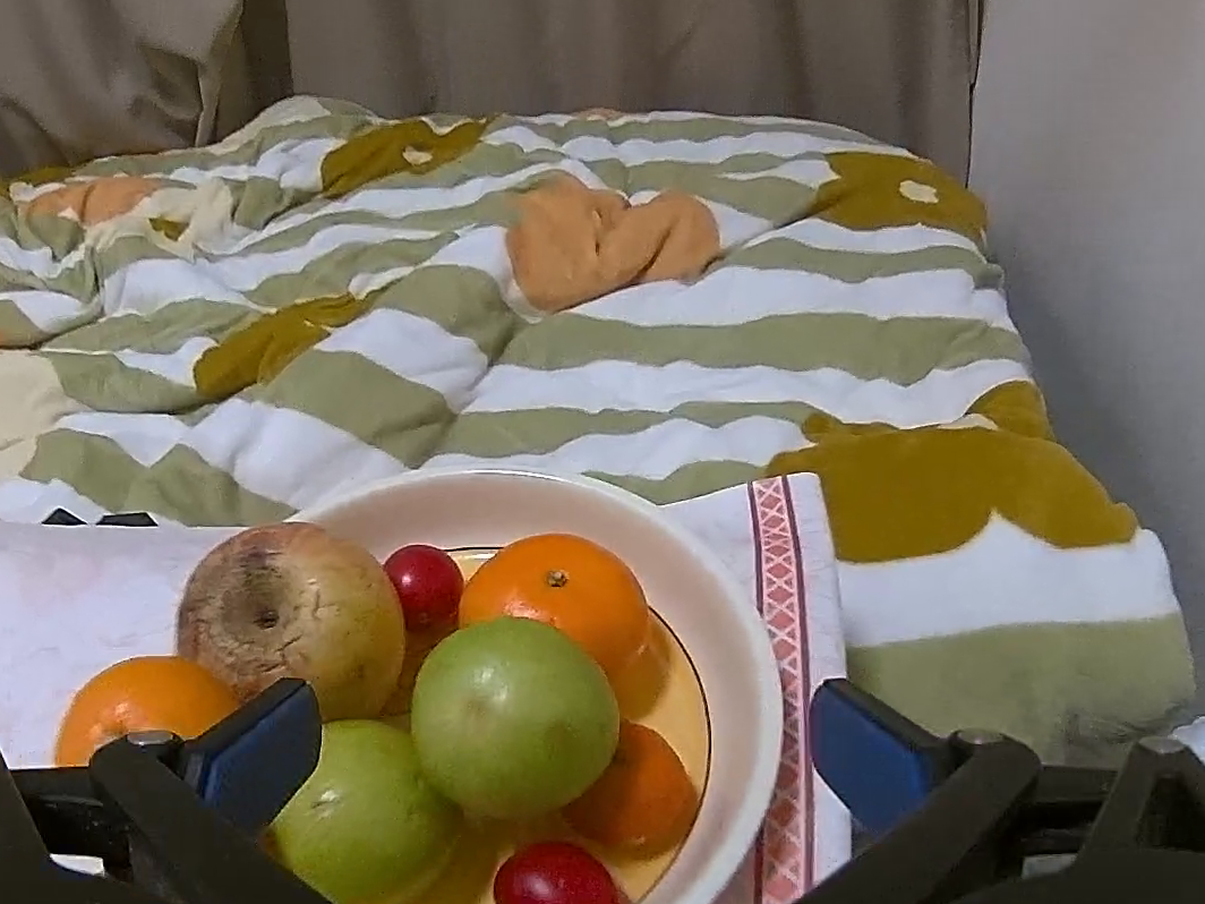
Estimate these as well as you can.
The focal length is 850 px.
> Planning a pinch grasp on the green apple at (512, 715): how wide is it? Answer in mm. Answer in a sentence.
From the image, the width of the green apple at (512, 715) is estimated at 51 millimetres.
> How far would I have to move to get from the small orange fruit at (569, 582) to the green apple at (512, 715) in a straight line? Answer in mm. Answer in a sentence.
The real-world distance between the small orange fruit at (569, 582) and the green apple at (512, 715) is approximately 65 millimetres.
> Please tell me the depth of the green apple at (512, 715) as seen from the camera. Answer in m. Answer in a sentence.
From the lens, the green apple at (512, 715) is about 0.195 metres away.
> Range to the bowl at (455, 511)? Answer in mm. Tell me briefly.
The bowl at (455, 511) is at a depth of 316 millimetres.
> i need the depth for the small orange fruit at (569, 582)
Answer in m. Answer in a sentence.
The distance from the camera to the small orange fruit at (569, 582) is 0.253 metres.
